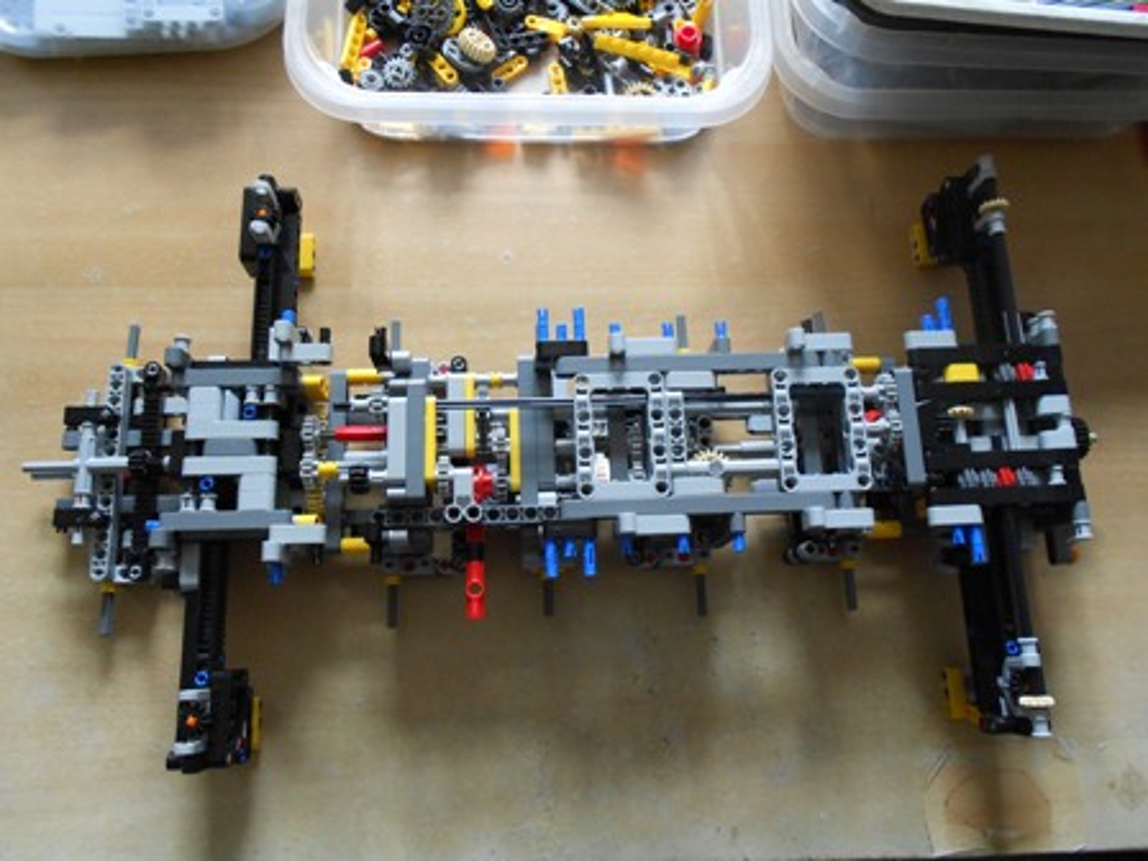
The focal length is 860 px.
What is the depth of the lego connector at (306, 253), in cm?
45.6
